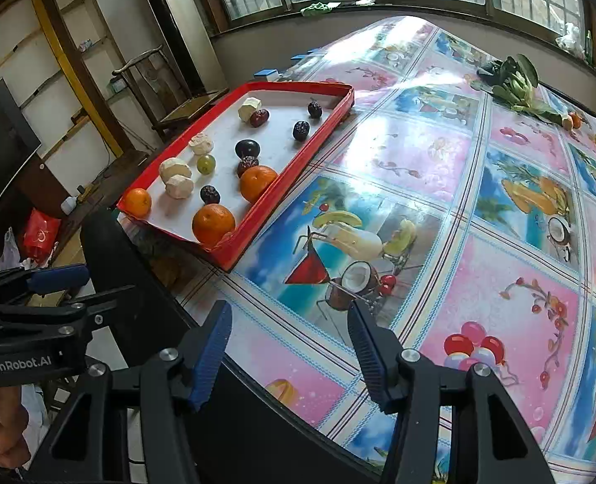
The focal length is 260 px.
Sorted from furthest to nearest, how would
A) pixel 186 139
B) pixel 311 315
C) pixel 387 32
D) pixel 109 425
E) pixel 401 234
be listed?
pixel 387 32, pixel 186 139, pixel 401 234, pixel 311 315, pixel 109 425

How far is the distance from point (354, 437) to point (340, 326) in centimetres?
7.3

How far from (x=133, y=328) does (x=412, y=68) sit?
56.1 cm

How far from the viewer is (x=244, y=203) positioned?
24.2cm

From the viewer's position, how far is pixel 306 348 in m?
0.152

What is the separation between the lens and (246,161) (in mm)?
256

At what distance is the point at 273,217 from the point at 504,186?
23.4 centimetres

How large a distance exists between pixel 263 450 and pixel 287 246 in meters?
0.150

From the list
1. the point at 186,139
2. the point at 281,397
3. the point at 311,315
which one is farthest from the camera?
the point at 186,139

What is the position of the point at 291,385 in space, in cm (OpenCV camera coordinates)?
(-0.4, 8.8, 14.0)

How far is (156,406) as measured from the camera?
0.165 ft

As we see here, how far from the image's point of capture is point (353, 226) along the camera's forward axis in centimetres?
20.1

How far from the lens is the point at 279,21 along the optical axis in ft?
3.919

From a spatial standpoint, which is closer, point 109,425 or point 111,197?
point 109,425

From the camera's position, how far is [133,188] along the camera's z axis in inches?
11.03

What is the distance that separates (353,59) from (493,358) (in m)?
0.490

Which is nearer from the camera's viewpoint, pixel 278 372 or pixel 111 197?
pixel 278 372

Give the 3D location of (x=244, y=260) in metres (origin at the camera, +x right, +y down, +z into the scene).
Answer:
(-0.044, 0.015, 0.206)

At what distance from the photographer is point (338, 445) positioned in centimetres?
11.1

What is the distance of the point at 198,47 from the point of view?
1.391 m

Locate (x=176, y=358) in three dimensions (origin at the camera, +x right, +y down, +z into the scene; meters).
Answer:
(-0.039, 0.038, 0.071)

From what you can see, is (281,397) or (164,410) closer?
(164,410)
